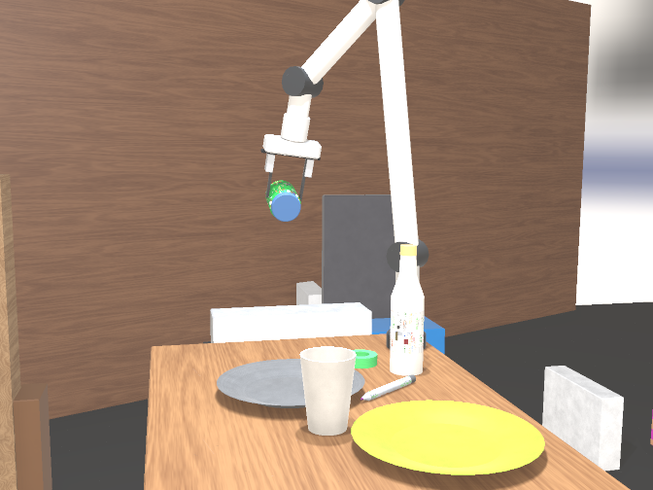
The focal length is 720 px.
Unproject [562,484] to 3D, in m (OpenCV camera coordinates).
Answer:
(0.285, 0.289, 0.871)

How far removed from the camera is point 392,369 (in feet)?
4.29

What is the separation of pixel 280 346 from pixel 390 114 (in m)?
0.52

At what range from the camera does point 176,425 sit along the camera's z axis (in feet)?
3.46

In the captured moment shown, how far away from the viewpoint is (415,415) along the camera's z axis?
3.506ft

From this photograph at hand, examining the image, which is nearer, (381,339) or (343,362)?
(343,362)

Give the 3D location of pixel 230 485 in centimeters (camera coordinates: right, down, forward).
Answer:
(-11.5, 28.8, 86.6)

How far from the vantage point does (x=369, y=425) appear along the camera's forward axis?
101.8 cm

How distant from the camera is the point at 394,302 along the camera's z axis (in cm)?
128.8

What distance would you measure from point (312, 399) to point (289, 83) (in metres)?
0.74

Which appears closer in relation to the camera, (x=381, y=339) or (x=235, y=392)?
(x=235, y=392)

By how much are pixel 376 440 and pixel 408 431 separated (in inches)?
2.78

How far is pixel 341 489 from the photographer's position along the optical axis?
0.86 meters

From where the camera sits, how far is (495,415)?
105.4cm

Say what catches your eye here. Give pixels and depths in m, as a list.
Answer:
- bottle (407, 317): 1.276 m
- plate (448, 437): 1.002 m
- cup (327, 388): 1.001 m

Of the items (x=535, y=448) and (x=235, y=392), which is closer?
(x=535, y=448)

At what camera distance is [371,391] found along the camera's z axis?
1.17 meters

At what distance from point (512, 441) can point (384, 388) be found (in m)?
0.26
